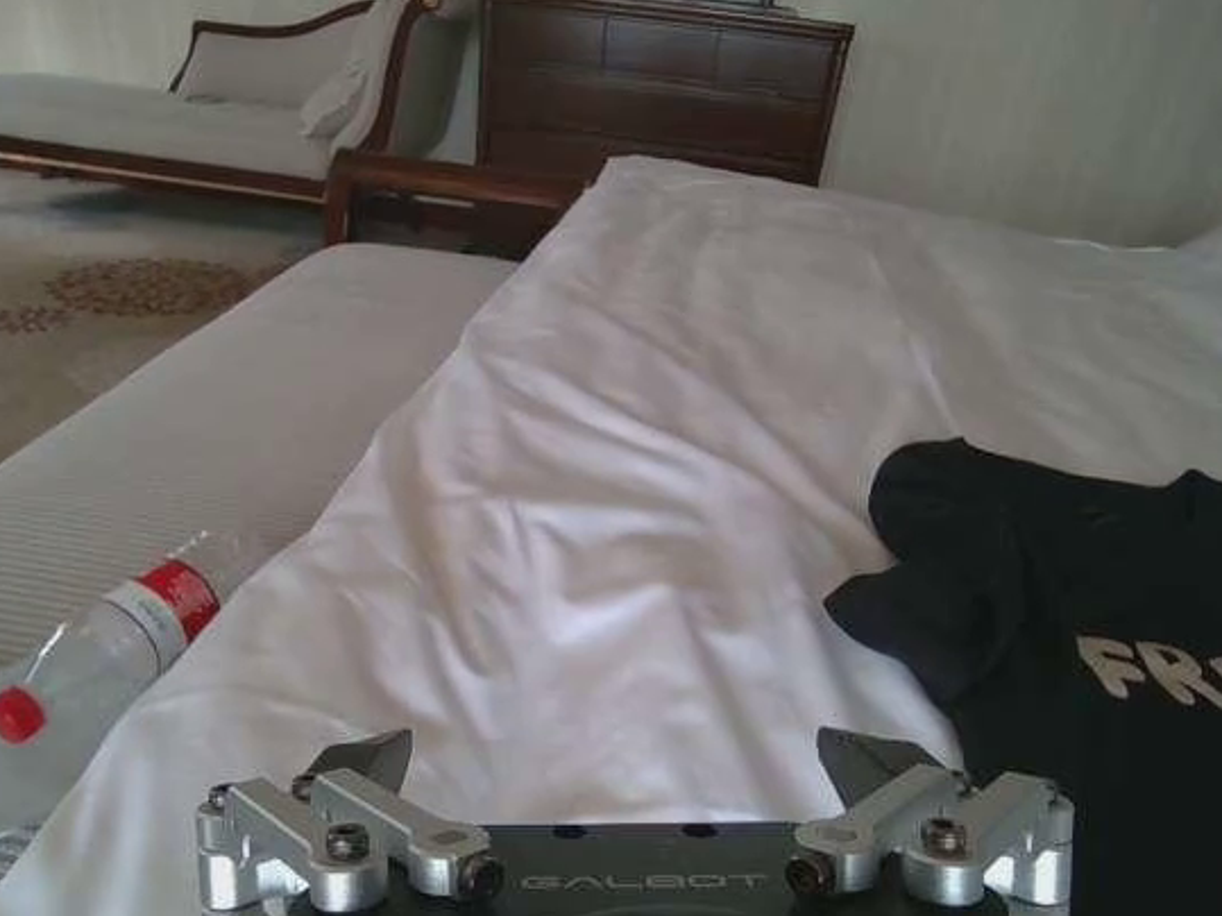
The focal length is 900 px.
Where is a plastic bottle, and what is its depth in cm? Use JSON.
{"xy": [114, 649], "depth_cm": 56.5}
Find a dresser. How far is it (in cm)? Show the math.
Location: (592, 75)
Edge pixels: (481, 78), (835, 96)
Size in pixels = √((835 - 481)² + (96 - 78)²) = 354 px
True size ≈ 112.8 cm
Distance from the camera = focal length × true size / size in pixels = 900 × 112.8 / 354 = 286.8 cm
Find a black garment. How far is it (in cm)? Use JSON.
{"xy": [1096, 626], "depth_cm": 48.5}
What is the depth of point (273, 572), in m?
0.45
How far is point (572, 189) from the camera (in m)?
1.63
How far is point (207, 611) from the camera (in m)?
0.61
